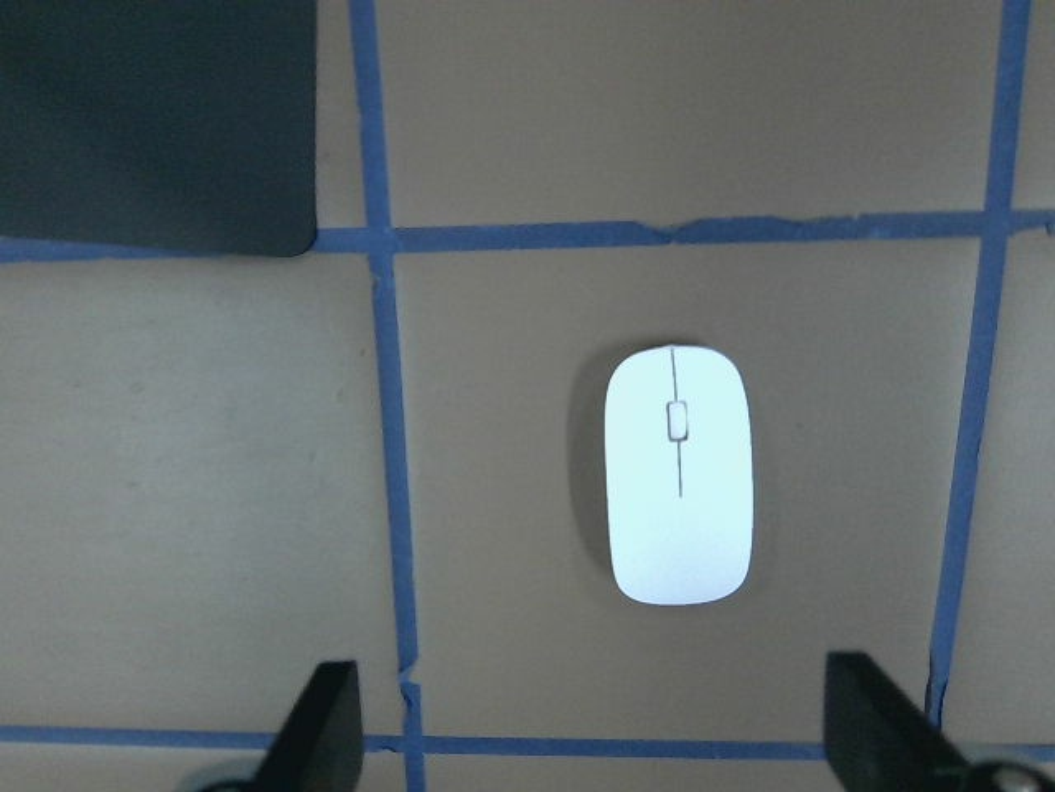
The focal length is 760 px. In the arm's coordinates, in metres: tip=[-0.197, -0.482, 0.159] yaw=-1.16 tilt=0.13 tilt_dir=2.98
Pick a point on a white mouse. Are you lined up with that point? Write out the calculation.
White mouse: at (676, 476)
Going straight down, the gripper lands at: (589, 452)
Gap right in the image ≈ 0.036 m
Gap up in the image ≈ -0.006 m
Image right, in the arm's axes = (cos(yaw), sin(yaw)) = (cos(-1.16), sin(-1.16)) = (0.399, -0.917)
Image up, in the arm's axes = (-sin(yaw), cos(yaw)) = (0.917, 0.399)
Move = gap right · image right + gap up · image up = 0.036 · (0.399, -0.917) + (-0.006) · (0.917, 0.399) = (0.009, -0.035) m
New position = tip + move = (-0.197, -0.482) + (0.009, -0.035) = (-0.188, -0.517) m
Distance to move = √(0.009² + (-0.035)²) = 0.036 m
Lined up (within 0.02 m)? 0.036 ≥ 0.02, so no
